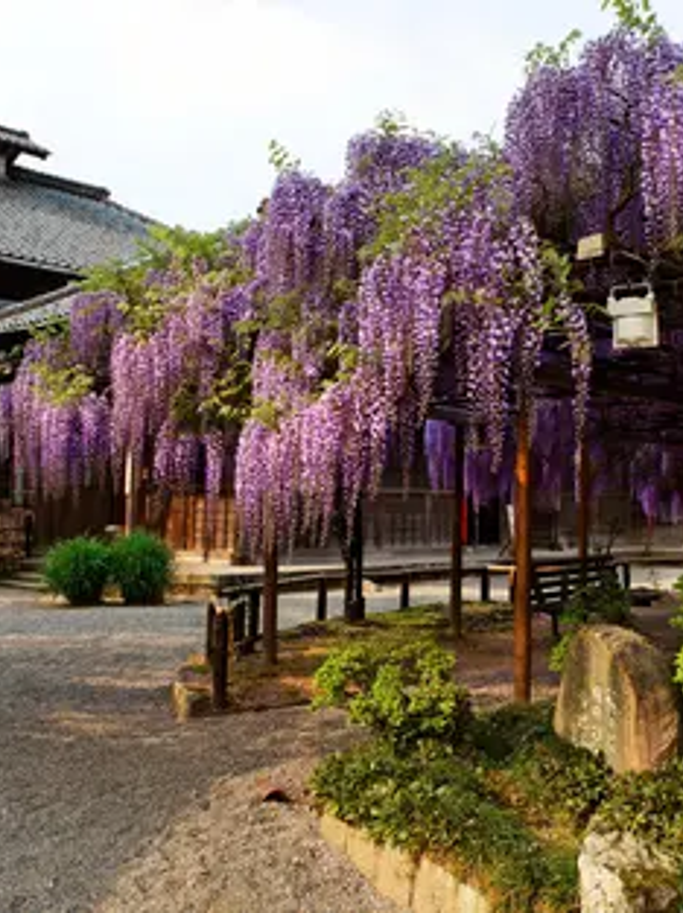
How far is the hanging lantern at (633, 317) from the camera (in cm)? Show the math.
Endpoints: (635, 284), (635, 350)
True size ≈ 34.3 cm
Size in the image = 350 − 284 = 66 px
Focal length ≈ 860 px
Depth = focal length × true size / size in the image = 860 × 34.3 / 66 = 446.9 cm
